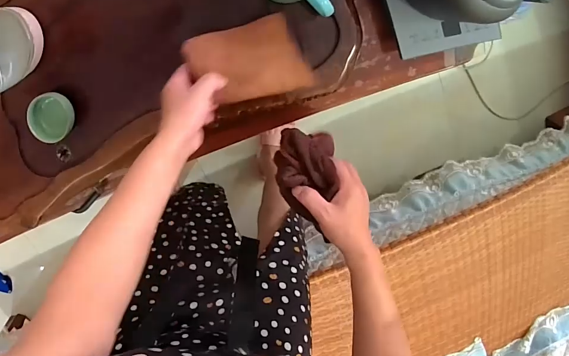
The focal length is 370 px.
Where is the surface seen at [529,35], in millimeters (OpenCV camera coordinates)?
(824, -474, 939)

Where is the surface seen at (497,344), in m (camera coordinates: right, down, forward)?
(0.715, 0.504, 0.947)

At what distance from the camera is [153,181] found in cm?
35.3

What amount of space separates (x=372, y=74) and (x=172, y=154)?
366 millimetres

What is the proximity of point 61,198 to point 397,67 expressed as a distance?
2.039ft

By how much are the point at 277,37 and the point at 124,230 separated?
1.039 feet

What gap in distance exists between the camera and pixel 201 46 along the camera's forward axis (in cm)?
41.9

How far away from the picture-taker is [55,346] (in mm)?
213

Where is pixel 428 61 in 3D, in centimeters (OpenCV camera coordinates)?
(25.2, -19.9, 57.3)

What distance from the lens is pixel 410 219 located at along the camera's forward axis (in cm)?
89.0

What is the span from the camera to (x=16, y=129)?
496 millimetres

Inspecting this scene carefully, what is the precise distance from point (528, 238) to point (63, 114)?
105.6cm

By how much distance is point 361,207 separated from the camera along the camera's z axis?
1.452ft

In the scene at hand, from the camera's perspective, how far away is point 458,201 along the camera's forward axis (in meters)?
0.88

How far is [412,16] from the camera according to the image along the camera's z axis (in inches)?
19.44

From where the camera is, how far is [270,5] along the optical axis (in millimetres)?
476
